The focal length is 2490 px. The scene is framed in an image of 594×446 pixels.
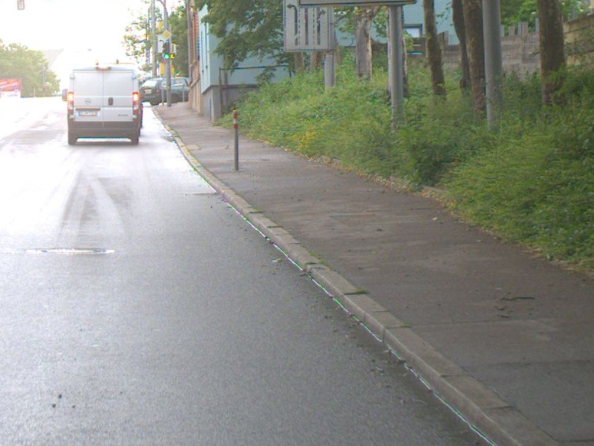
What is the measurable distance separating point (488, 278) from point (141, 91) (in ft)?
168

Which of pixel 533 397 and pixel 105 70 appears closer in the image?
pixel 533 397

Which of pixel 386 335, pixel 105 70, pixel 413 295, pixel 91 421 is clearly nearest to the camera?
pixel 91 421

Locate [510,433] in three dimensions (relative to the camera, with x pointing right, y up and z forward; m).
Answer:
(0.92, -0.90, 10.88)

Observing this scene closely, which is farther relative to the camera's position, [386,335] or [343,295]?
[343,295]

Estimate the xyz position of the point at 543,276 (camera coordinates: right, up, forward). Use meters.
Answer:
(1.82, -0.39, 18.59)

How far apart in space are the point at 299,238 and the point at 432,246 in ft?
8.19

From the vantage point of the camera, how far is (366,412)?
12177 mm

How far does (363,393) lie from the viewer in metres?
12.9

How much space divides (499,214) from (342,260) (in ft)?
13.6

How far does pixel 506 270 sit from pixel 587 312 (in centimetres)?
351

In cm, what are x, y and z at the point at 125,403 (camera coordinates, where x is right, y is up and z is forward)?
(-85, -89, 1238)

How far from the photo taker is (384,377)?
1347 cm

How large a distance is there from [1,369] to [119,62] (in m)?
56.4

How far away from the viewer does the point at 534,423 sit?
36.1ft

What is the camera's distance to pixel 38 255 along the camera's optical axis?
2273 centimetres

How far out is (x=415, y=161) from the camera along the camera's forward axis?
123ft

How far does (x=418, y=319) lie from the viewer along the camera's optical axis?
15.9m

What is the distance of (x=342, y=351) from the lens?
14.8 meters

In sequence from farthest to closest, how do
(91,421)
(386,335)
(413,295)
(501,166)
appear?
1. (501,166)
2. (413,295)
3. (386,335)
4. (91,421)

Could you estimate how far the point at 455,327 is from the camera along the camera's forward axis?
15345mm

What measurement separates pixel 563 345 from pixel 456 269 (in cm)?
566
